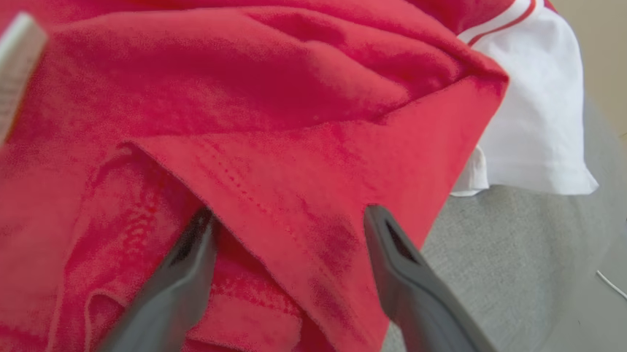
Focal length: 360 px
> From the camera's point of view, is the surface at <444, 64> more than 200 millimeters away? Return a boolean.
false
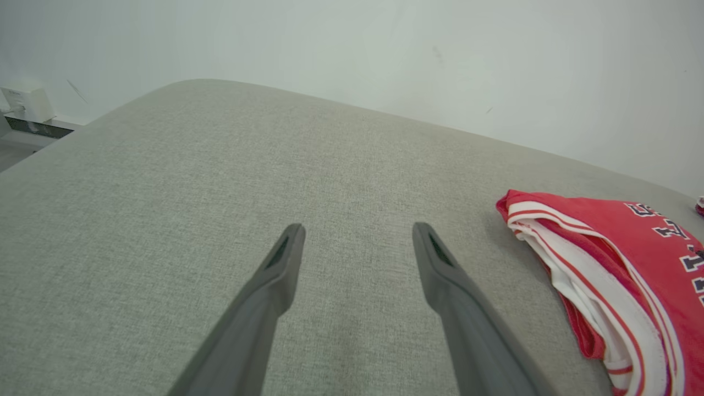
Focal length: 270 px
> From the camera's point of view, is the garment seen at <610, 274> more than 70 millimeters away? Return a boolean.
true
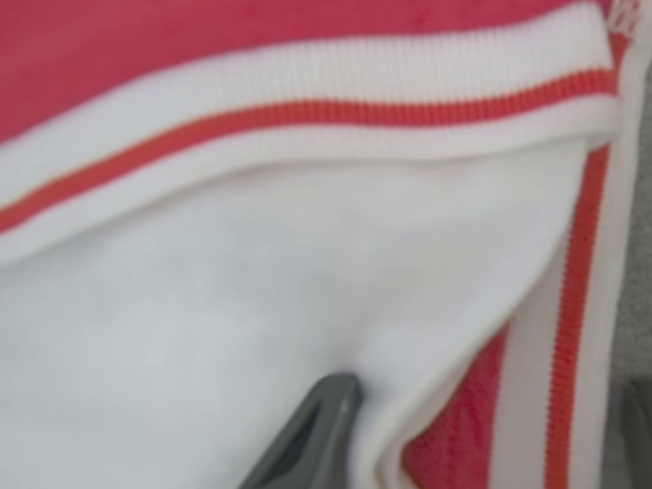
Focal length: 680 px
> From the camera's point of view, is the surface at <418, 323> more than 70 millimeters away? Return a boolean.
true
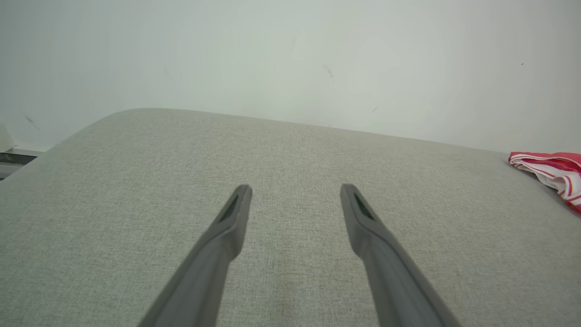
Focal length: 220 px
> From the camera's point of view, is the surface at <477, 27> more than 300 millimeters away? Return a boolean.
true
